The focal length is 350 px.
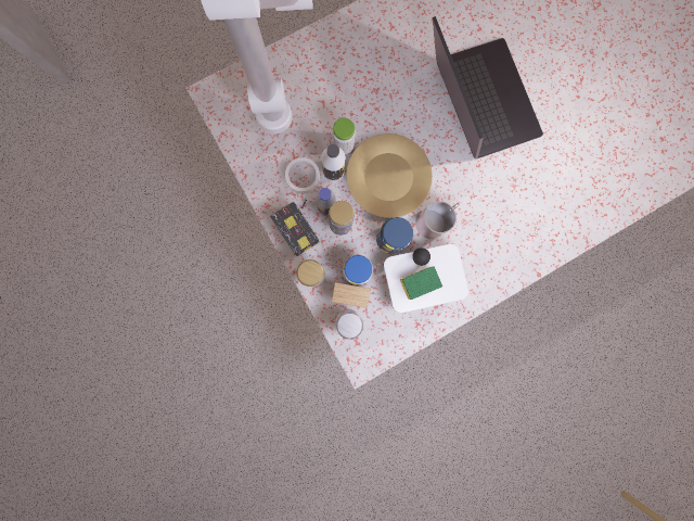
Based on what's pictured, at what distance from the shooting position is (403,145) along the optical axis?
988mm

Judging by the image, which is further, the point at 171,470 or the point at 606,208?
the point at 171,470

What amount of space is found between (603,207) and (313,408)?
140.3cm

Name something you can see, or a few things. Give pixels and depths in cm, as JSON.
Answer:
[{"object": "block", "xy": [350, 295], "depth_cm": 88.1}, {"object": "can", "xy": [349, 323], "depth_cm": 83.4}, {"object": "bottle", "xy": [333, 163], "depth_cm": 86.4}]

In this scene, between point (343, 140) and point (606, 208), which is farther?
point (606, 208)

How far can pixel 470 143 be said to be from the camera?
98.1 cm

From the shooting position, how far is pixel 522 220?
3.260 ft

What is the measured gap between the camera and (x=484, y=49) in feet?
3.347

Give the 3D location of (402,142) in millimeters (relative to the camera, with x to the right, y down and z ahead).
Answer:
(159, -334, 987)

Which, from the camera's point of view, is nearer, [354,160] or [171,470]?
[354,160]

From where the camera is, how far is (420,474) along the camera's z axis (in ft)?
5.401

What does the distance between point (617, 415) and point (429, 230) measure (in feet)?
5.259

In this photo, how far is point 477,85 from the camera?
3.311ft

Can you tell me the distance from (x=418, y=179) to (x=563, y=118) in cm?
47.6

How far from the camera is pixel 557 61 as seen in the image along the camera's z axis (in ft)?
3.403

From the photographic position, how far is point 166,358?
1.653m

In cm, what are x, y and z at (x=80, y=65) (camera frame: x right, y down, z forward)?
(-134.7, -98.5, 175.8)

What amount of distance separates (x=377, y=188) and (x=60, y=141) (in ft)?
5.657
